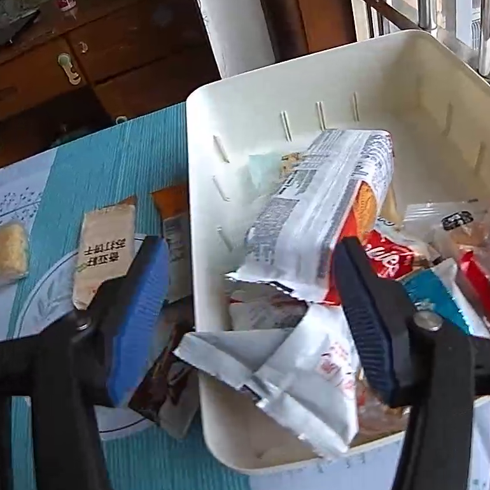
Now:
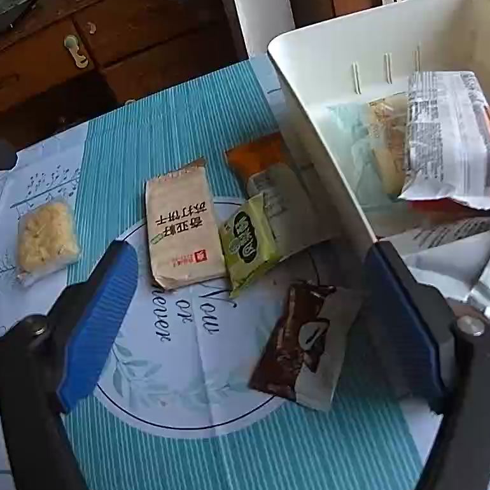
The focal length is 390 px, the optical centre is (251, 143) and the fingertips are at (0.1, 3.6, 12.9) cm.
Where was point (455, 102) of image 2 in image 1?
[333, 174]
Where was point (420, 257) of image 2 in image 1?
[218, 337]
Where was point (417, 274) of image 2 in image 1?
[203, 354]
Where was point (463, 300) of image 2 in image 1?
[236, 387]
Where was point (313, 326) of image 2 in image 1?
[179, 366]
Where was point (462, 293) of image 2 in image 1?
[238, 380]
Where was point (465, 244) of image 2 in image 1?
[262, 335]
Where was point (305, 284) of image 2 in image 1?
[186, 326]
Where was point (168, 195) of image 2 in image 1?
[99, 228]
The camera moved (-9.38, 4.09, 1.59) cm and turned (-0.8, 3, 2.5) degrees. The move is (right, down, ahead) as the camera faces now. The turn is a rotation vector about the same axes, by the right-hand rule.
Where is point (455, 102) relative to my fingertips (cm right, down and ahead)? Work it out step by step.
Same point in image 1: (333, 174)
Lens distortion: too large to triangulate
Depth ≈ 23.3 cm
Right of the camera ≈ 13.6 cm
Down from the camera ≈ -2.8 cm
From the fingertips = (right, down, depth) − fingertips = (13.6, -2.8, 23.3) − (0.1, 3.6, 12.9) = (13.5, -6.4, 10.4) cm
Between the fingers? no
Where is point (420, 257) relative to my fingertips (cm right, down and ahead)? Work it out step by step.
Same point in image 1: (218, 337)
Lens distortion: too large to triangulate
Depth ≈ 15.2 cm
Right of the camera ≈ 7.3 cm
Down from the camera ≈ 4.9 cm
From the fingertips = (right, down, depth) − fingertips = (7.3, 4.9, 15.2) − (0.1, 3.6, 12.9) = (7.2, 1.3, 2.3) cm
Between the fingers? no
